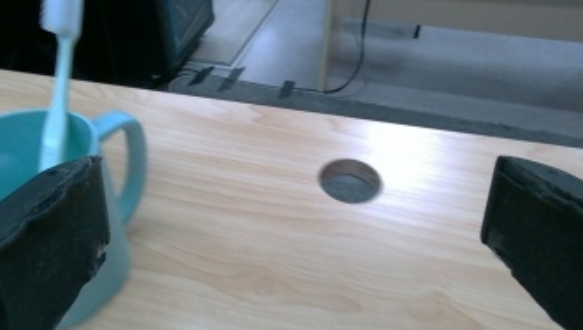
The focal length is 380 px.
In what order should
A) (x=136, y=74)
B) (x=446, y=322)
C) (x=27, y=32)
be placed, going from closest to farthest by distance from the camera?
1. (x=446, y=322)
2. (x=27, y=32)
3. (x=136, y=74)

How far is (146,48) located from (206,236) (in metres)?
1.340

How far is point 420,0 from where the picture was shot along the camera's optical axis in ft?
4.117

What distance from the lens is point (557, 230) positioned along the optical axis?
72 millimetres

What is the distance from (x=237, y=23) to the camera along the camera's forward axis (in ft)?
6.830

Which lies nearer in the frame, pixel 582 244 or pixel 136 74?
pixel 582 244

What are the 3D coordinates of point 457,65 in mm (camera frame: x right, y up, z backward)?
(761, 459, -1794)

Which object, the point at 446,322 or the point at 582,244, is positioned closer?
the point at 582,244

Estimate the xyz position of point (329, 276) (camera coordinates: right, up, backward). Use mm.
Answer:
(23, -70, -245)

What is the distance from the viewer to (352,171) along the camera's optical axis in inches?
12.43

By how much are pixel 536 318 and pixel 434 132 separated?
171 mm

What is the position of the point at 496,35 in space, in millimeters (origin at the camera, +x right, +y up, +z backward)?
(1063, 676, -2036)

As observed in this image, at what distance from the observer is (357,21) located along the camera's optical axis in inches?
83.49

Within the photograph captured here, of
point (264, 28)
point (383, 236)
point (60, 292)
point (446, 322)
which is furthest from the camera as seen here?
point (264, 28)

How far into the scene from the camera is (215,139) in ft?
1.114

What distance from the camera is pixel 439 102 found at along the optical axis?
5.134 feet

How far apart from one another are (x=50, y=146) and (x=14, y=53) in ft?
4.507

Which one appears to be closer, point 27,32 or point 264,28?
point 27,32

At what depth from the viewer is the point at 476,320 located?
0.756 feet

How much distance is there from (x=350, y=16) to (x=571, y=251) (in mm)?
1389

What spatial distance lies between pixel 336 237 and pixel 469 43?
2.027 metres

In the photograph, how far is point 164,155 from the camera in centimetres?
32.2
